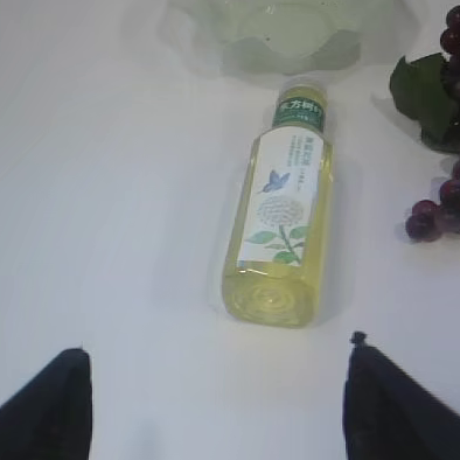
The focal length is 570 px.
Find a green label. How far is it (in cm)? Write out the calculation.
Position in the image: (295, 110)
Edge pixels: (276, 109), (323, 116)
Apparent size = √((323 - 276)² + (116 - 109)²) = 48 px
Physical size ≈ 3.7 cm
Distance = focal length · physical size / apparent size = 570 · 3.7 / 48 = 43.9 cm
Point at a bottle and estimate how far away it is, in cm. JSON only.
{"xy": [272, 273], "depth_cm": 33.8}
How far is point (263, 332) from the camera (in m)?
0.38
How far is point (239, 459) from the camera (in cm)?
33.6
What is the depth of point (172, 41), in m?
0.59
